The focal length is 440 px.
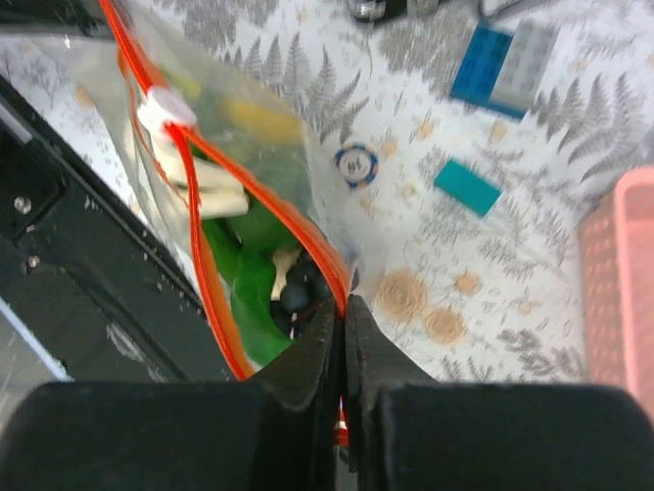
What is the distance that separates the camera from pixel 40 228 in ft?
1.380

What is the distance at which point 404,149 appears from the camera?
0.378 m

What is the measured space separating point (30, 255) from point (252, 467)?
468 millimetres

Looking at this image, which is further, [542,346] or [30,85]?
[30,85]

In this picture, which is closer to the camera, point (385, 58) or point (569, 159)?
point (569, 159)

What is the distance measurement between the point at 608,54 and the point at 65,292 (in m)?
0.517

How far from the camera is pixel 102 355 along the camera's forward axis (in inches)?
15.21

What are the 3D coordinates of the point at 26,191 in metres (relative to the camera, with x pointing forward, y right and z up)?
(0.422, -0.280, 0.050)

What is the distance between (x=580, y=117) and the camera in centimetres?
35.8

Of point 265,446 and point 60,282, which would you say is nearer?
point 265,446

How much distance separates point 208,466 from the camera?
0.099 feet

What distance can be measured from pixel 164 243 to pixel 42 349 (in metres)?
0.142

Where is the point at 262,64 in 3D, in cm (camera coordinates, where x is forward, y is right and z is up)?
(41.5, -6.0, 16.8)

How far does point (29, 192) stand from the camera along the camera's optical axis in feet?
1.383

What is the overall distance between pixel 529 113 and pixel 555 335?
0.184 m

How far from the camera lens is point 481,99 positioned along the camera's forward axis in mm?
359

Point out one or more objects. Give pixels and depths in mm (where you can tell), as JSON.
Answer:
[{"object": "zipper", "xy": [216, 297]}, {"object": "bag", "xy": [246, 133]}, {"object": "food", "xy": [257, 256]}, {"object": "slider", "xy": [167, 108], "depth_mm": 135}]

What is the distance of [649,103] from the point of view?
351 mm
